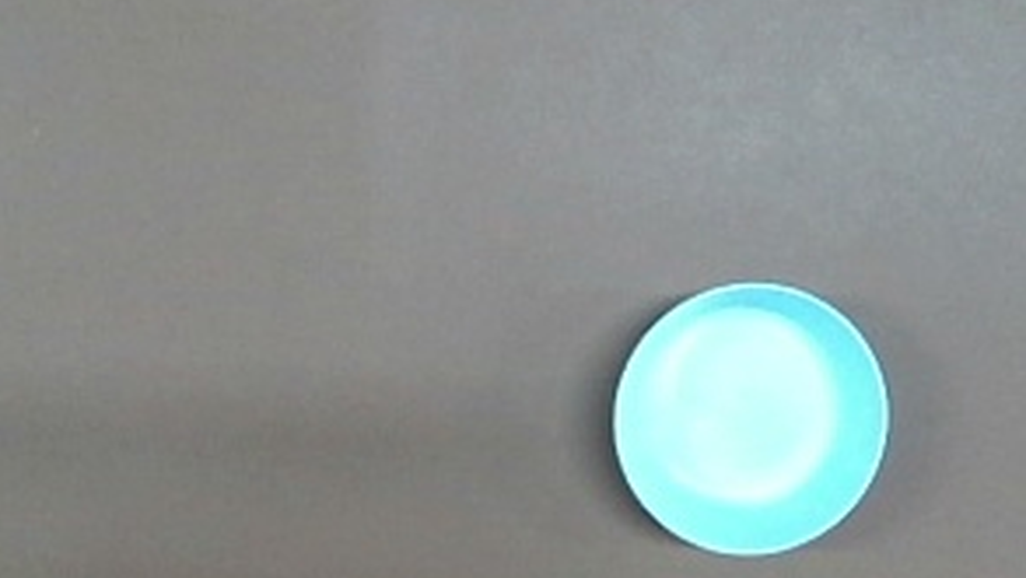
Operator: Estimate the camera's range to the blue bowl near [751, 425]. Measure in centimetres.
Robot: Approx. 63.8 centimetres.
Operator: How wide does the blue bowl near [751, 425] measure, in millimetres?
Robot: Approx. 125 millimetres.
